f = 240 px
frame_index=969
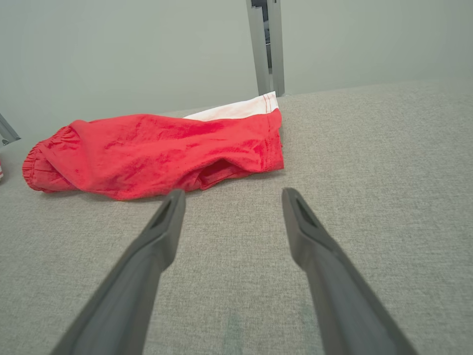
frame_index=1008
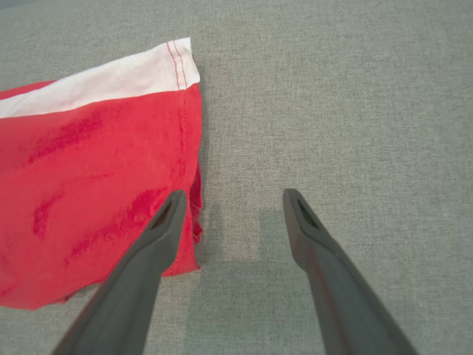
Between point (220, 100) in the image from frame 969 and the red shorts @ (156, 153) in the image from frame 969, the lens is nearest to the red shorts @ (156, 153) in the image from frame 969.
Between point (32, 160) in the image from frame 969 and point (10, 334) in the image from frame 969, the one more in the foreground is point (10, 334) in the image from frame 969.
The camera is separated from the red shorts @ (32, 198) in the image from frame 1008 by 15 centimeters.
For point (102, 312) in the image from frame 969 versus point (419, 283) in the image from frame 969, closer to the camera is point (102, 312) in the image from frame 969.
